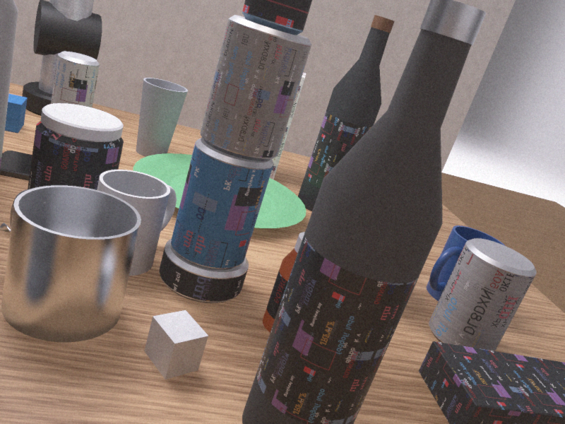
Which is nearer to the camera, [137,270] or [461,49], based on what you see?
[461,49]

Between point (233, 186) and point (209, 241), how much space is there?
2.25 inches

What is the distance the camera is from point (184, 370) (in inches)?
15.88

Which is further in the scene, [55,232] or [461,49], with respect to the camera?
[55,232]

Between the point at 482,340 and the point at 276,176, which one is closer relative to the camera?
the point at 482,340

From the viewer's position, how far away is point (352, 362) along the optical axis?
32.0cm

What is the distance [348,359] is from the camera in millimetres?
319

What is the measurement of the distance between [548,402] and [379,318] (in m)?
0.243

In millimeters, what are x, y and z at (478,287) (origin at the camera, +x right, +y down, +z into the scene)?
(197, 76, 531)

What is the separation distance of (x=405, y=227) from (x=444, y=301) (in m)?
0.310

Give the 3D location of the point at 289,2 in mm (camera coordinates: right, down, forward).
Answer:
(5, -164, 414)

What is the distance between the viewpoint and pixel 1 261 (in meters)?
0.468

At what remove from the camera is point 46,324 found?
1.275 feet

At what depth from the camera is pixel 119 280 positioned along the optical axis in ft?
1.337

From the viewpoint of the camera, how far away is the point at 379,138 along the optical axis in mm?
295

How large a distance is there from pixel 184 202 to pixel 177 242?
0.040 meters

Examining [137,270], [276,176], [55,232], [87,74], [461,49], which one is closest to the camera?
[461,49]

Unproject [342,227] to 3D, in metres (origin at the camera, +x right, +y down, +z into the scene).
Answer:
(0.034, 0.009, 0.297)

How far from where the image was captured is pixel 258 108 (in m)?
0.441

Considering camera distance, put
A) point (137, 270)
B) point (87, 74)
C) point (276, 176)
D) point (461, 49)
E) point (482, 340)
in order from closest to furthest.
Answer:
point (461, 49) → point (137, 270) → point (482, 340) → point (87, 74) → point (276, 176)

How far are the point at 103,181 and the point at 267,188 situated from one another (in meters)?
0.376

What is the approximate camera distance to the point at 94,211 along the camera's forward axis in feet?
1.480

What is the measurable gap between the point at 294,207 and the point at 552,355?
38.3 cm
